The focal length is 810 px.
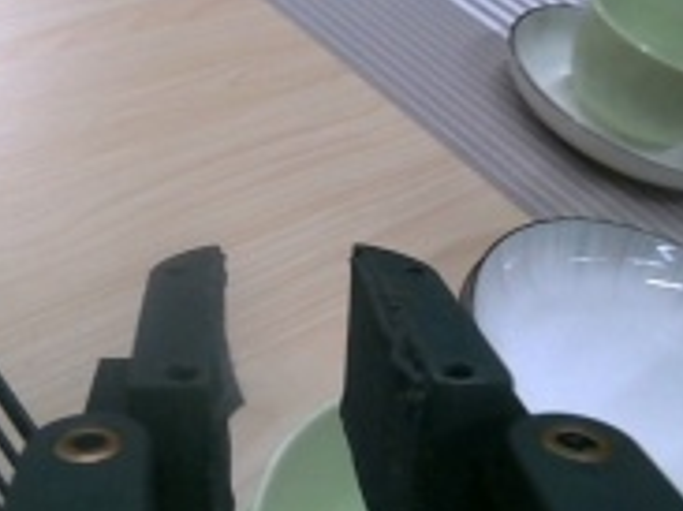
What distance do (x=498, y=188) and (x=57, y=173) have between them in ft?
0.798

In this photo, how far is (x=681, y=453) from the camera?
0.360m

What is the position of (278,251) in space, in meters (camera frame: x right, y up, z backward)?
(-0.031, 0.002, -0.381)

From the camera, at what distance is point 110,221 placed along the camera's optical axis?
14.08 inches

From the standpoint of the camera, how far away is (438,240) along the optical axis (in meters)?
0.425

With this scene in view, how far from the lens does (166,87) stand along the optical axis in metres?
0.442

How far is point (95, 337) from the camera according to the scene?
31.3 centimetres

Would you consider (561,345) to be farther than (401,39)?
No

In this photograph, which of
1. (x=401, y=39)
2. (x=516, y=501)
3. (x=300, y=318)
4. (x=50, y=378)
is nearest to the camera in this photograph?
(x=516, y=501)

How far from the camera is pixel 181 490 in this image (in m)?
0.075

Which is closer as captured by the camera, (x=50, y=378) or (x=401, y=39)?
(x=50, y=378)

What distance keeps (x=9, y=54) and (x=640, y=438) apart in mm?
360

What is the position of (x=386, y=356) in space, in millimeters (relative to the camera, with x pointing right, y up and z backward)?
(4, -10, -84)

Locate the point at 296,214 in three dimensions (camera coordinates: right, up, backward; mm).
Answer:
(-24, 20, -403)

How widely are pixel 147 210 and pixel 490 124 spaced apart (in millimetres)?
241

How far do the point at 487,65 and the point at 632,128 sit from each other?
4.14 inches

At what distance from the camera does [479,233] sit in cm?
44.1

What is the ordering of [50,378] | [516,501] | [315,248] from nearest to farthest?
[516,501] < [50,378] < [315,248]

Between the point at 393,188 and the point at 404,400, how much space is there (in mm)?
369

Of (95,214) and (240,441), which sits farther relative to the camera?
(95,214)

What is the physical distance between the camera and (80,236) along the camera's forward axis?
0.346 meters

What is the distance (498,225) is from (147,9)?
9.78 inches

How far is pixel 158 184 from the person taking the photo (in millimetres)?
386
